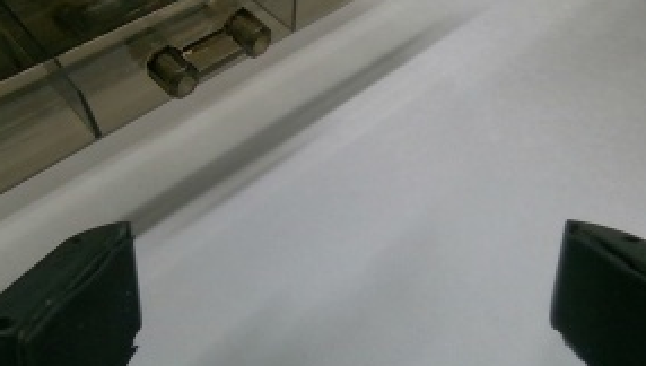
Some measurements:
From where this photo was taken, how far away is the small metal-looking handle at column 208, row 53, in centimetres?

About 13.6 centimetres from the camera.

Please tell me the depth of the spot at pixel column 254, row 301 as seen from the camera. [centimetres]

Its depth is about 14.2 centimetres.

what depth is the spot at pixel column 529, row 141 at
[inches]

I'd say 7.3 inches.

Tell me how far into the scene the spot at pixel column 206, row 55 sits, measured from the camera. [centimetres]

13.5 centimetres from the camera.

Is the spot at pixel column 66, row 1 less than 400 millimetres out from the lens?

Yes

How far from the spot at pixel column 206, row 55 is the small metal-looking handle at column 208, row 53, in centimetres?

roughly 0.1 centimetres

